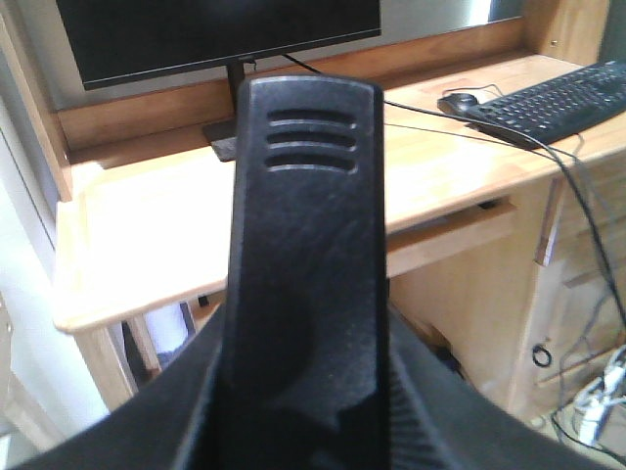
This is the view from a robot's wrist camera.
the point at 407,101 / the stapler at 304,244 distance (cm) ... 100.8
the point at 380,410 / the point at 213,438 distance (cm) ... 3.1
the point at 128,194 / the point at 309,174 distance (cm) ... 74.3
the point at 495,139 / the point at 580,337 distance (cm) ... 55.0
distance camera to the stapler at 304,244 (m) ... 0.102
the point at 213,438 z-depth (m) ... 0.087
